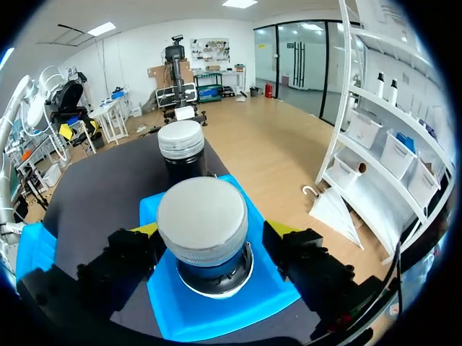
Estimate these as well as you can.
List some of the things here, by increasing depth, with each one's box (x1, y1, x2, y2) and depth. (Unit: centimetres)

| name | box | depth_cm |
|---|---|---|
| black jar with white lid | [157, 120, 207, 185] | 11.9 |
| white umbrella | [302, 186, 364, 250] | 100.0 |
| white plastic bin | [330, 155, 362, 190] | 100.9 |
| white table | [89, 99, 128, 145] | 207.8 |
| cardboard box | [147, 59, 193, 89] | 297.7 |
| white pegboard | [191, 38, 230, 62] | 318.8 |
| red fire extinguisher | [265, 83, 273, 98] | 366.6 |

